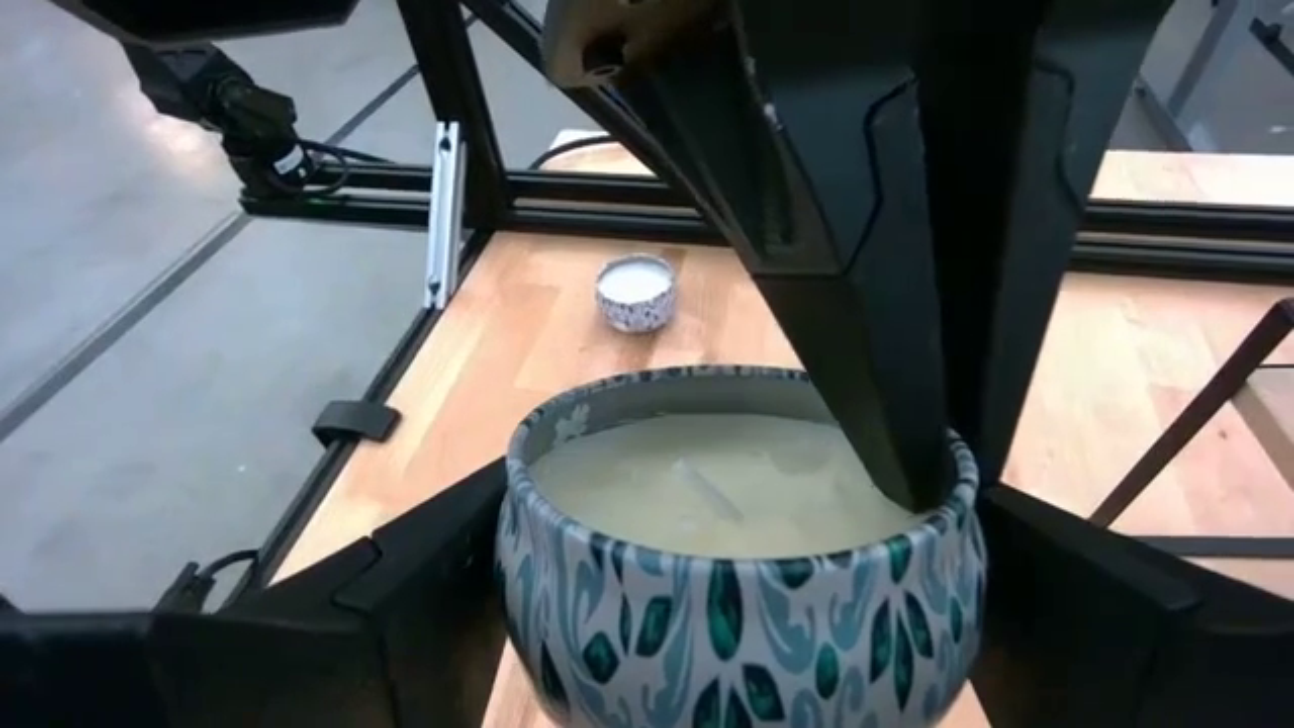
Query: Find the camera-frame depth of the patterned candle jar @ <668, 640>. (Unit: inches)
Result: 2.4in
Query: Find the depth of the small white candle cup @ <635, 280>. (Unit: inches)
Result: 19.4in
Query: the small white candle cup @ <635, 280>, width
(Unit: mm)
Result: 59mm
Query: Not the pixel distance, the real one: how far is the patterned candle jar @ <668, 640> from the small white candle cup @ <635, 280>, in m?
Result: 0.440m
